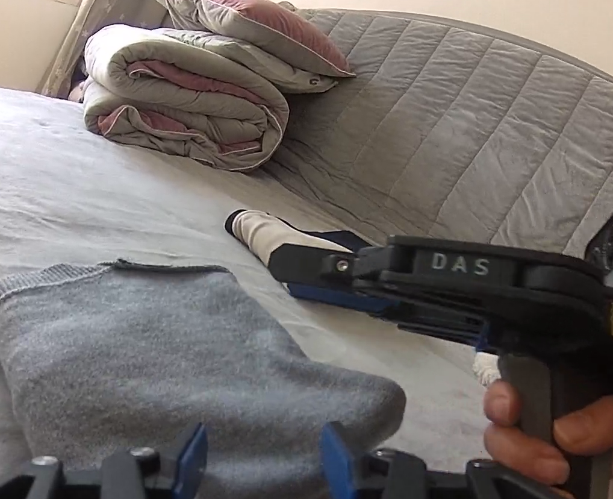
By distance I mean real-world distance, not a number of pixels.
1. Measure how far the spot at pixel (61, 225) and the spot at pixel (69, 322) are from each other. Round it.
27 cm
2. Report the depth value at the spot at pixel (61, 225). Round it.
42 cm
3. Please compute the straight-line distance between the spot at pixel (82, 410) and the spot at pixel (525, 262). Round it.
17 cm
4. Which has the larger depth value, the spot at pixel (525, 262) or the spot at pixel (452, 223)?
The spot at pixel (452, 223)
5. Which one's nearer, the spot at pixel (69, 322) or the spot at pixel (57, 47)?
The spot at pixel (69, 322)
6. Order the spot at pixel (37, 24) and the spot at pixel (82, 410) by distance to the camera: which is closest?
The spot at pixel (82, 410)
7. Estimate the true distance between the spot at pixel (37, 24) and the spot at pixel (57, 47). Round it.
19 cm
